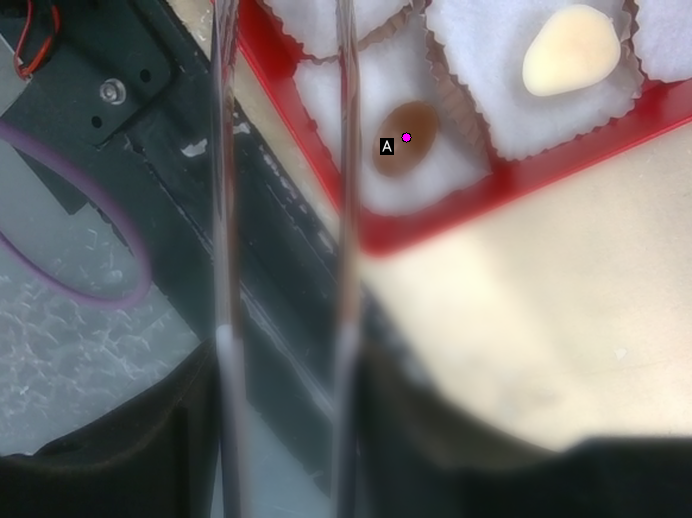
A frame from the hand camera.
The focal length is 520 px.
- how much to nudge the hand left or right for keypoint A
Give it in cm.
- Maybe 5.1 cm to the right.
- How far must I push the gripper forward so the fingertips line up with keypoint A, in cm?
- Keypoint A is 11.6 cm ahead.
